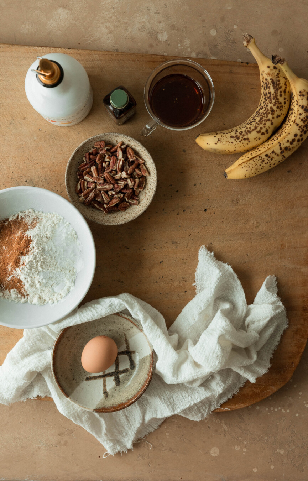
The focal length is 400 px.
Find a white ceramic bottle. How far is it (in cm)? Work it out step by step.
Pixel: (59, 89)
Edge pixels: (40, 57), (78, 121)
Size in the image = √((78 − 40)² + (121 − 57)²) = 74 px
Real size ≈ 8.8 cm
Distance = focal length × real size / size in the image = 400 × 8.8 / 74 = 47.6 cm
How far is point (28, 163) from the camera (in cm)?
54.7
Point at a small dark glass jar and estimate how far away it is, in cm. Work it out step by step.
Pixel: (120, 105)
Edge pixels: (116, 87), (123, 123)
Size in the image = √((123 − 116)² + (123 − 87)²) = 37 px
Real size ≈ 4.7 cm
Distance = focal length × real size / size in the image = 400 × 4.7 / 37 = 50.8 cm
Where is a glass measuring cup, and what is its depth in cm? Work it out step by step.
Pixel: (188, 72)
Edge pixels: (141, 132), (202, 67)
Size in the image = √((202 − 141)² + (132 − 67)²) = 89 px
Real size ≈ 11.7 cm
Distance = focal length × real size / size in the image = 400 × 11.7 / 89 = 52.6 cm
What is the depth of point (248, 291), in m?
0.56
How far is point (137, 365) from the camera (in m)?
0.54
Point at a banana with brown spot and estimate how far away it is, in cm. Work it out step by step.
Pixel: (262, 113)
Edge pixels: (229, 153), (279, 67)
Size in the image = √((279 − 229)² + (153 − 67)²) = 99 px
Real size ≈ 13.0 cm
Distance = focal length × real size / size in the image = 400 × 13.0 / 99 = 52.5 cm
